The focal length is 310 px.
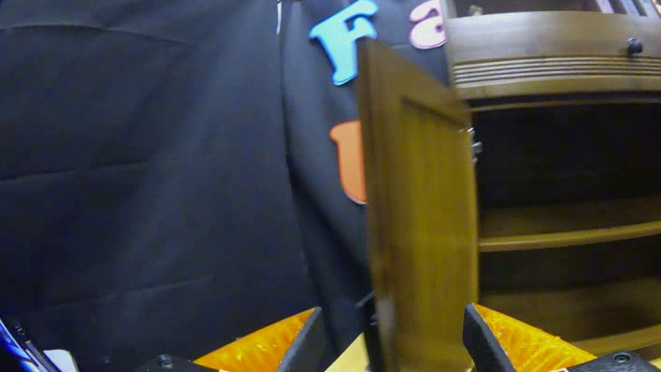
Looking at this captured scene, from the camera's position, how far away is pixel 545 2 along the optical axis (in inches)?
20.77

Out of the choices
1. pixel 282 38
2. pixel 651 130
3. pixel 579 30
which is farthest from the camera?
pixel 282 38

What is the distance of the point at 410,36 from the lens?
2.677 ft

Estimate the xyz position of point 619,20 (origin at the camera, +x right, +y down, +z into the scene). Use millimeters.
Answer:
(381, -275, 202)

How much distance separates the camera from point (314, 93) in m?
0.944

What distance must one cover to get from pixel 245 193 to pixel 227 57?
45.3 centimetres

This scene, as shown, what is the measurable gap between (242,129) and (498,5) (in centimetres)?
84.5

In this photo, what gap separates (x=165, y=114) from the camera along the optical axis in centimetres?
64.5

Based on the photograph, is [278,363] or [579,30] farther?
[579,30]

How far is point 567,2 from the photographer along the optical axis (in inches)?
19.27

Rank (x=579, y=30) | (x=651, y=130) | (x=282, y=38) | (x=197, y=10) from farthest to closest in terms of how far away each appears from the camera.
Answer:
(x=282, y=38)
(x=197, y=10)
(x=651, y=130)
(x=579, y=30)

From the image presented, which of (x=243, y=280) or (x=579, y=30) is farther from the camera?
(x=243, y=280)

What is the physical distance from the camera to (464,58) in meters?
0.331

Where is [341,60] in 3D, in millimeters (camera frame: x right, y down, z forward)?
(18, -467, 908)

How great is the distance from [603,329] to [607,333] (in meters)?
0.017

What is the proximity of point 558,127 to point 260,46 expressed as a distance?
90.8cm

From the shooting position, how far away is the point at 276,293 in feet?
2.886

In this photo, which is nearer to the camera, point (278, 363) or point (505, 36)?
point (278, 363)

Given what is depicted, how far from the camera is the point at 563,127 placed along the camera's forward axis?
49.4 centimetres

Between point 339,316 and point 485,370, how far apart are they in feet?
3.598

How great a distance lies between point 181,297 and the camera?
649mm

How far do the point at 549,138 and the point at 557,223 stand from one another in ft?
0.852

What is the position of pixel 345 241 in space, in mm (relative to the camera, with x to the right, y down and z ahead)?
(45, 209, 976)
